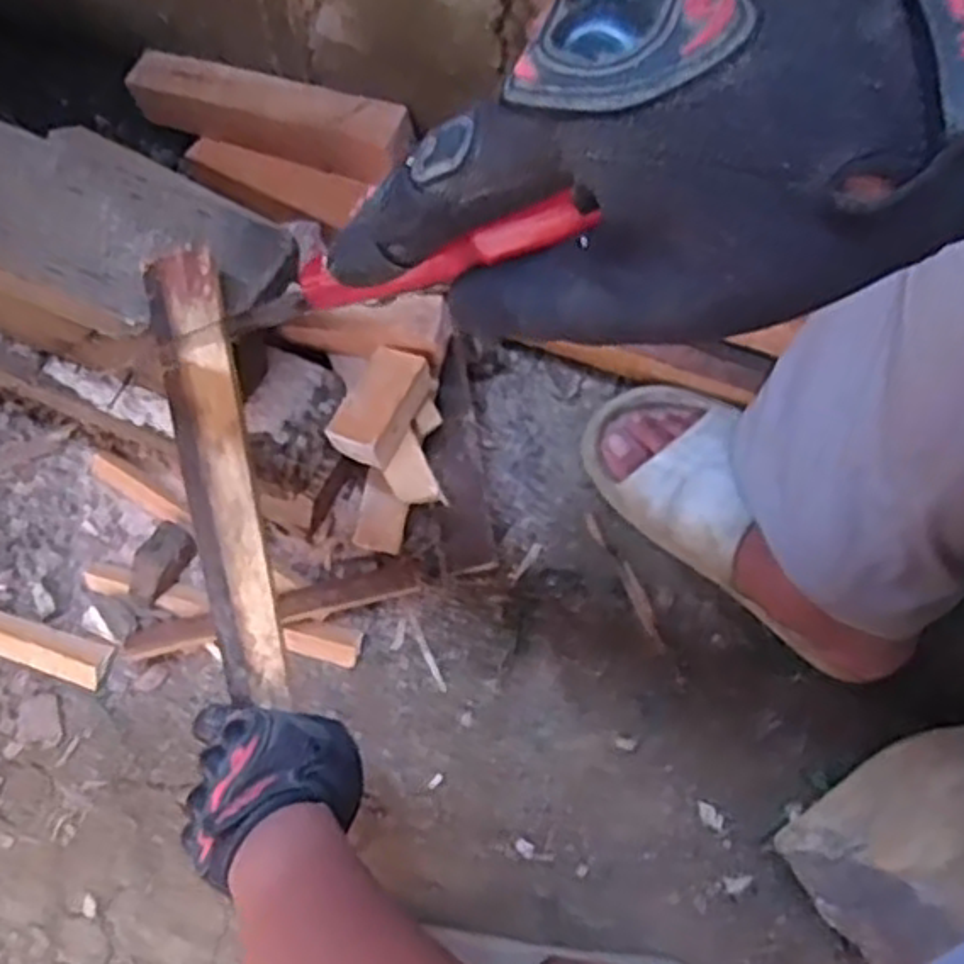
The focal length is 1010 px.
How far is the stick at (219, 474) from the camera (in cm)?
60.1
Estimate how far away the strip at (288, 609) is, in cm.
77.6
